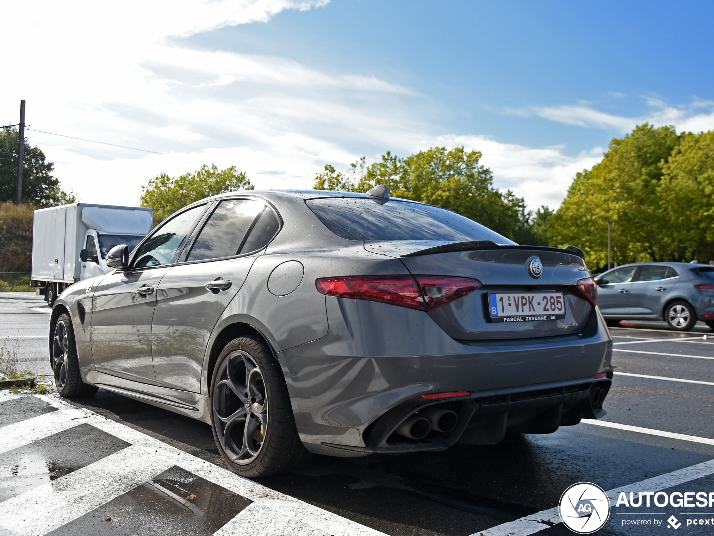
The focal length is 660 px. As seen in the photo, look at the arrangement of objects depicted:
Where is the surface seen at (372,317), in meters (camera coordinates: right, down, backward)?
(0.07, 0.22, -2.92)

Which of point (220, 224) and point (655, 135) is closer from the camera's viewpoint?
point (220, 224)

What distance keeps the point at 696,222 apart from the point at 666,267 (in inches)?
1532

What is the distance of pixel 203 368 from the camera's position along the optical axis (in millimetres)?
3762

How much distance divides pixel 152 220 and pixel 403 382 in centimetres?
1773

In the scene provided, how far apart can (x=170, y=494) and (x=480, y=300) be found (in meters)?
1.77

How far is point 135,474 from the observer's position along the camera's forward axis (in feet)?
11.5

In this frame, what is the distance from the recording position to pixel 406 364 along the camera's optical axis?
2.86 meters

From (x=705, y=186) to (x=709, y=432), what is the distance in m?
47.5

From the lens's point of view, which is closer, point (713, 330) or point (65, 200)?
point (713, 330)

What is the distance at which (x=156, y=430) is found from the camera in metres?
4.48

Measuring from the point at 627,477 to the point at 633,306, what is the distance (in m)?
12.3

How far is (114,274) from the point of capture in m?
5.10

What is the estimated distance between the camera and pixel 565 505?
10.1ft

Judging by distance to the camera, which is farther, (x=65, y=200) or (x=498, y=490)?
(x=65, y=200)

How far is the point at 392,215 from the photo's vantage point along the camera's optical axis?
3.97 metres

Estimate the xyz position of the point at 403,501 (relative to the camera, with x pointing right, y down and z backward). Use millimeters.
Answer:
(222, 1120, -3158)

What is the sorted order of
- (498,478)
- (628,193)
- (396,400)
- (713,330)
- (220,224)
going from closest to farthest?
(396,400)
(498,478)
(220,224)
(713,330)
(628,193)

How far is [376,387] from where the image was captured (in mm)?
2881

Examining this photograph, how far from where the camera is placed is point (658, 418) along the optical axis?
5138mm

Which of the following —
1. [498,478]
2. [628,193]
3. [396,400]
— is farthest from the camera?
[628,193]

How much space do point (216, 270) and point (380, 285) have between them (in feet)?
4.12

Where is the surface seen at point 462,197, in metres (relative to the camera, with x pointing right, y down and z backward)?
(9.30, -6.17, -57.74)
